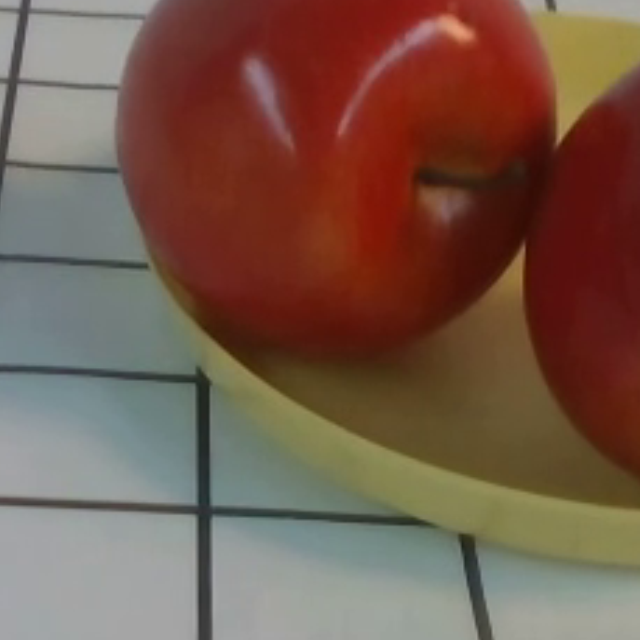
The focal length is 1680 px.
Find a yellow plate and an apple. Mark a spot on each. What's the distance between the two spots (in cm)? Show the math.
Yellow plate: pixel (451, 434), depth ≈ 33.3 cm
Apple: pixel (339, 132), depth ≈ 29.3 cm
Offset across the image ≈ 5.8 cm
Depth offset = 33.3 - 29.3 = 4.0 cm
Distance = √(offset across the image² + depth offset²) = √(5.8² + 4.0²) = 7.0 cm
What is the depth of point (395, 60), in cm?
29.2
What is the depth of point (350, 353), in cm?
32.8
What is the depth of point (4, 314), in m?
0.365
